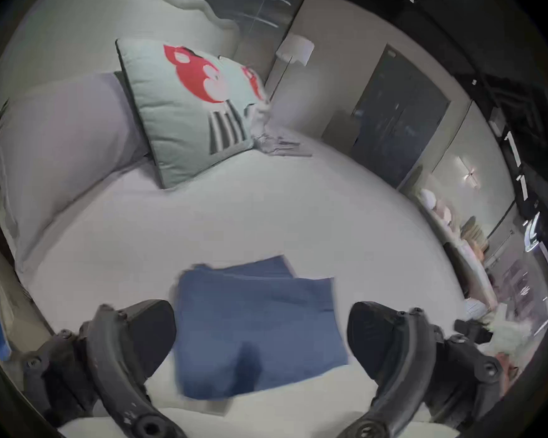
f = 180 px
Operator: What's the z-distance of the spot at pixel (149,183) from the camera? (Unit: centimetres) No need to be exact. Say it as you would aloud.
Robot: Thirty-one centimetres.
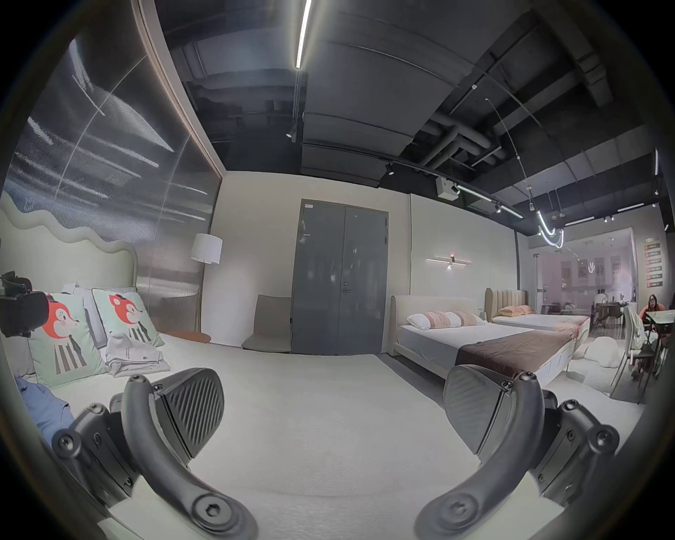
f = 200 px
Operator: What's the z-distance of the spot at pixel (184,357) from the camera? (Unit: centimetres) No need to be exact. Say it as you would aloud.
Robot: Eighty-two centimetres.
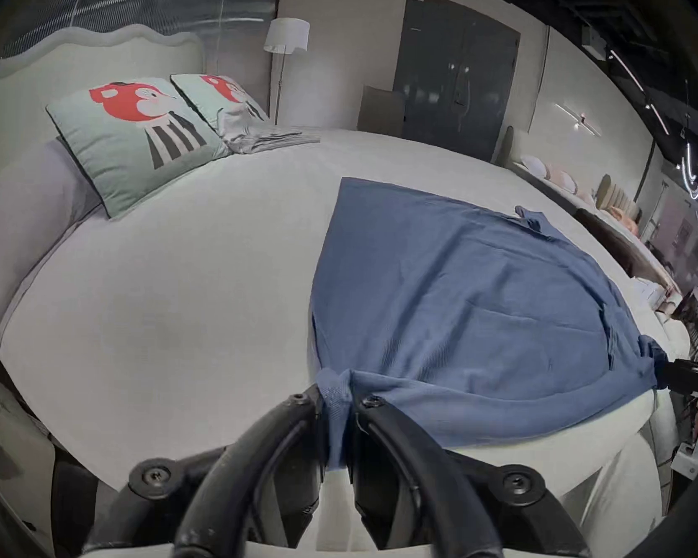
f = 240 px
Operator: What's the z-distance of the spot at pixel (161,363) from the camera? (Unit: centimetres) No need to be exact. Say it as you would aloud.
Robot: Fourteen centimetres.
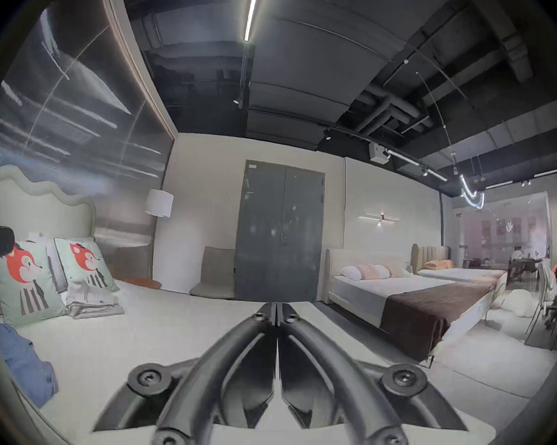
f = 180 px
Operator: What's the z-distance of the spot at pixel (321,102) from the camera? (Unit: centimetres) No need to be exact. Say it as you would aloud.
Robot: Two hundred centimetres.
